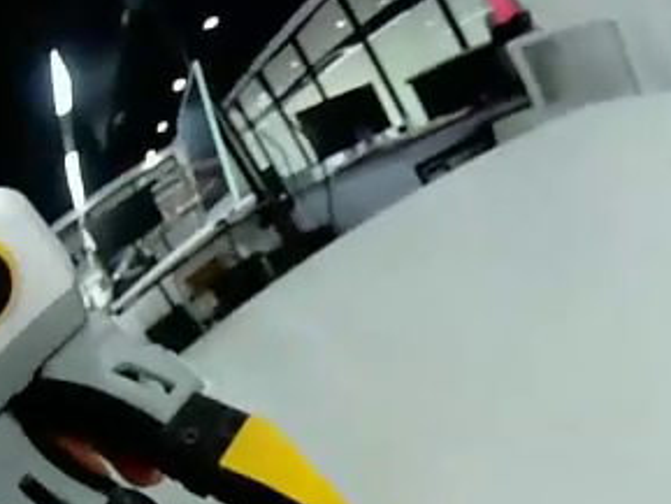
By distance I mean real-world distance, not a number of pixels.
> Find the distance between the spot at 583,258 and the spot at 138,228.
Approximately 3.62 meters
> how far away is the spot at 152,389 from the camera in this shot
Approximately 0.15 meters
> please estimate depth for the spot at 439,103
Approximately 3.50 meters
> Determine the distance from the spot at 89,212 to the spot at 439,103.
Approximately 3.90 meters
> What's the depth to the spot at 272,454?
Approximately 0.13 meters
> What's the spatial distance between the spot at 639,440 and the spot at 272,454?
Approximately 0.11 meters
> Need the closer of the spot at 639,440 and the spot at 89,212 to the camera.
The spot at 639,440
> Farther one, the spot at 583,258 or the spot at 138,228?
The spot at 138,228
